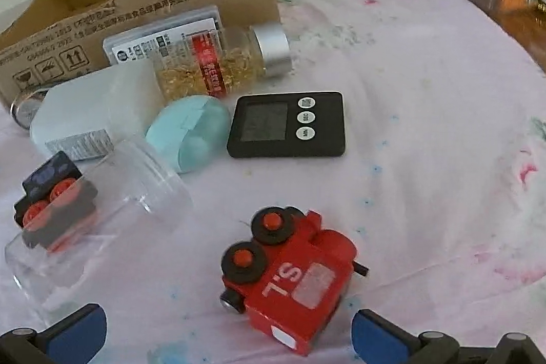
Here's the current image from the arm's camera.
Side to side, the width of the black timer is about 6.7 cm.
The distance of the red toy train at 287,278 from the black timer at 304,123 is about 10.9 cm.
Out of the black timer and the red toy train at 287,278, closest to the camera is the red toy train.
